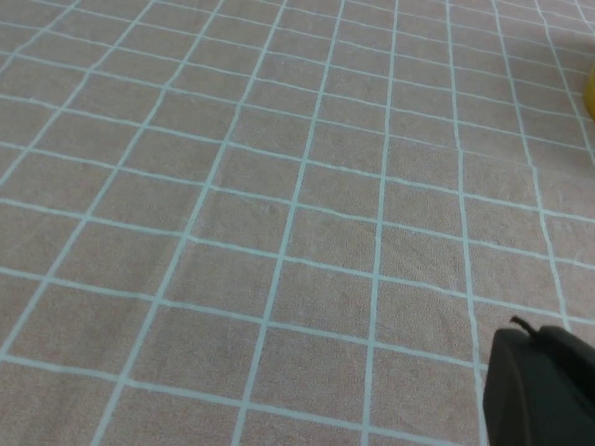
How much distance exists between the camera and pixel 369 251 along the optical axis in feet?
0.95

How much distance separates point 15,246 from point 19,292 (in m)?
0.03

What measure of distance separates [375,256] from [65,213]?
15.3cm

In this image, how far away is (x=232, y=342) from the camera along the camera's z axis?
9.32 inches

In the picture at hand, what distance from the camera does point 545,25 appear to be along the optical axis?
1.890 ft

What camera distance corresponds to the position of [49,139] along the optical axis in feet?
1.01

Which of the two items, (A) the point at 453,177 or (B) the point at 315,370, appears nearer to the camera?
(B) the point at 315,370

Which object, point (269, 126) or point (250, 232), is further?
point (269, 126)

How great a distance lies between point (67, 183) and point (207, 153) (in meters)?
0.08

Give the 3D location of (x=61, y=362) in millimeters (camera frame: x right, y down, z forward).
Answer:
(-90, 53, 216)

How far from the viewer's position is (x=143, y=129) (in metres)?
0.33

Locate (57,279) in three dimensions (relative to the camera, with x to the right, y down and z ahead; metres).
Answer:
(-0.103, 0.024, 0.243)

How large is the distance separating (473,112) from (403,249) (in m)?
0.17

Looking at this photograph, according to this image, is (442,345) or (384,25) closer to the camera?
(442,345)

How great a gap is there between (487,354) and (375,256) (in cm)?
7.2

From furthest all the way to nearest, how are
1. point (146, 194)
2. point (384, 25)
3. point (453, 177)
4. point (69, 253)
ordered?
1. point (384, 25)
2. point (453, 177)
3. point (146, 194)
4. point (69, 253)

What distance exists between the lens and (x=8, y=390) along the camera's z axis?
0.20 metres

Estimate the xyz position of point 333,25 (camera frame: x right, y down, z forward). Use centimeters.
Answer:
(3.1, -16.9, 48.1)

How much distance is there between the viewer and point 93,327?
0.753 ft

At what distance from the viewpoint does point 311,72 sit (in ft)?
1.37

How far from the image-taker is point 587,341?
27.3cm

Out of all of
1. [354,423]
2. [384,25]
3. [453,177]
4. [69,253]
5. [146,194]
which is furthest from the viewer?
[384,25]

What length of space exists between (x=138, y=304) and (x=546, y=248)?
22.6 cm
